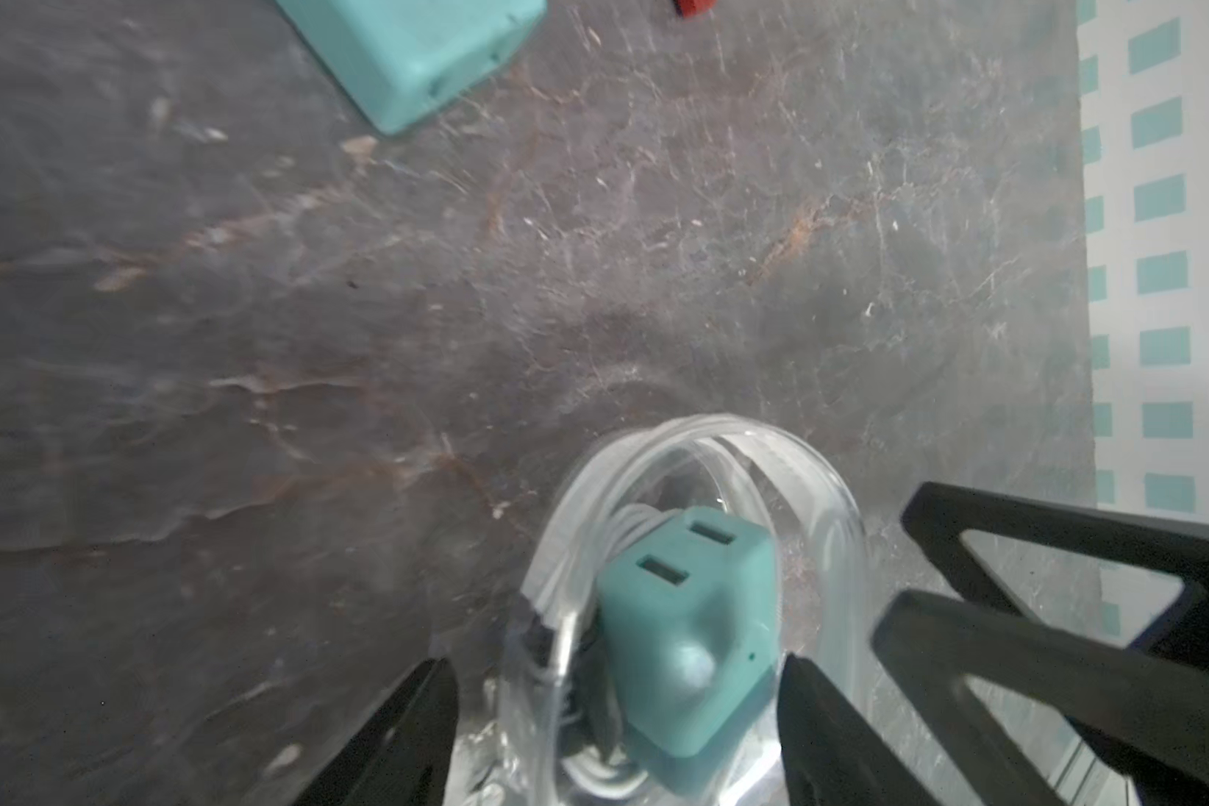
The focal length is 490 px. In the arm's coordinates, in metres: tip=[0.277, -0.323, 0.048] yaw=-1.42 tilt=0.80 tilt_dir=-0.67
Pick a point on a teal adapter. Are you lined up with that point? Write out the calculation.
Teal adapter: pixel (686, 632)
Spot straight below the gripper: (574, 663)
Offset right in the image: about 0.014 m
Offset up in the image: about 0.008 m
Image right, in the arm's axes = (cos(yaw), sin(yaw)) = (cos(-1.42), sin(-1.42)) = (0.150, -0.989)
Image up, in the arm's axes = (-sin(yaw), cos(yaw)) = (0.989, 0.150)
Move = offset right * image right + offset up * image up = 0.014 * (0.150, -0.989) + 0.008 * (0.989, 0.150) = (0.010, -0.013) m
New position = tip + move = (0.277, -0.323) + (0.010, -0.013) = (0.287, -0.336) m
Length of the move = sqrt(0.010^2 + (-0.013)^2) = 0.016 m
Lined up (within 0.02 m)? 0.016 < 0.02, so yes
